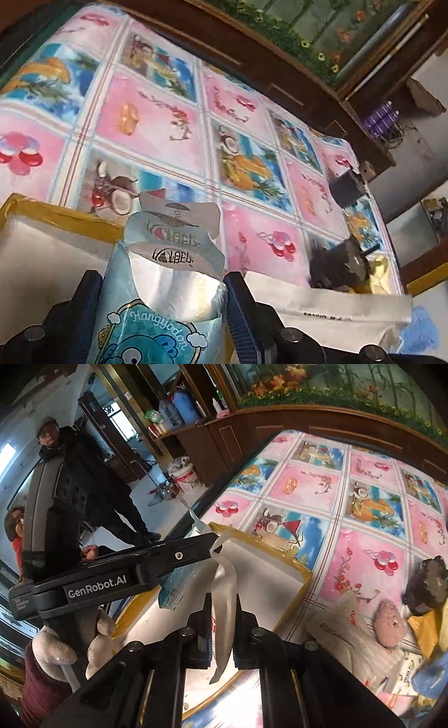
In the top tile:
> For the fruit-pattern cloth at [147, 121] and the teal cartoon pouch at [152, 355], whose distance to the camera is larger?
My answer is the fruit-pattern cloth.
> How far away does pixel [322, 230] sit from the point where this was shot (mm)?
That's 439 millimeters.
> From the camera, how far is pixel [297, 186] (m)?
About 0.465 meters.
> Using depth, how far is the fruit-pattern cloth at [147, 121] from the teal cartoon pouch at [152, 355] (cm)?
About 27.9 centimeters, straight-line.
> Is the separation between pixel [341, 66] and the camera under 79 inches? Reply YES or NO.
YES
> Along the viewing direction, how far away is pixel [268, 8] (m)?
Somewhere near 1.143 meters.
